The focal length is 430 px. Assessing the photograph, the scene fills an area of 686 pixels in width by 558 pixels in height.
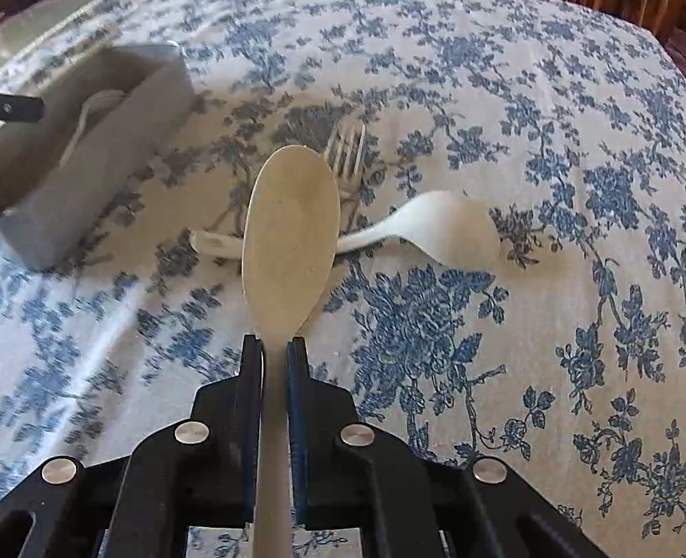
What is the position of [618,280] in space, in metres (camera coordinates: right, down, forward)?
(0.170, 0.004, 0.222)

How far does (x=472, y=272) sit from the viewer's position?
22.7 centimetres

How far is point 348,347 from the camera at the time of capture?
0.204m

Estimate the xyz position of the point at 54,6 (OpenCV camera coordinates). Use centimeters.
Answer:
(-62.9, -61.6, 64.8)

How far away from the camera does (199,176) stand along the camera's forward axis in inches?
10.81

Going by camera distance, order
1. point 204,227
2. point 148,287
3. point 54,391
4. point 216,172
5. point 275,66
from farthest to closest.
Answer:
point 275,66, point 216,172, point 204,227, point 148,287, point 54,391

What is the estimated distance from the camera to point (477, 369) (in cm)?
19.6

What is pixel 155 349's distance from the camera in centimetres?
20.2

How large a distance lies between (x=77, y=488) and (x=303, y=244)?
0.380 feet

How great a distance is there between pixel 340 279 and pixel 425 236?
0.164 feet

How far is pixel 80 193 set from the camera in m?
0.228

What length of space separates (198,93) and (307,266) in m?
0.269

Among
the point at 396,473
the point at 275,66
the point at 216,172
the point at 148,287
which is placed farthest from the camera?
the point at 275,66

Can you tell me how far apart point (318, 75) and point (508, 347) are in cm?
27.9

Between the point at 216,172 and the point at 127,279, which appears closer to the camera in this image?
the point at 127,279

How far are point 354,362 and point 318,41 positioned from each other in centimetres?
34.1

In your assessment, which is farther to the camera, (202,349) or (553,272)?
(553,272)

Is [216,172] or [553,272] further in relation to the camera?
[216,172]

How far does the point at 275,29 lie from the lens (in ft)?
1.358

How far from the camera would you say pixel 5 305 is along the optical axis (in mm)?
213

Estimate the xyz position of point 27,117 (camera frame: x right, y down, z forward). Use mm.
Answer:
(-203, -104, 207)

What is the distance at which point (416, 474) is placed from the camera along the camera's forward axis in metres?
0.073

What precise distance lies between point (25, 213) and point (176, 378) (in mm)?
131
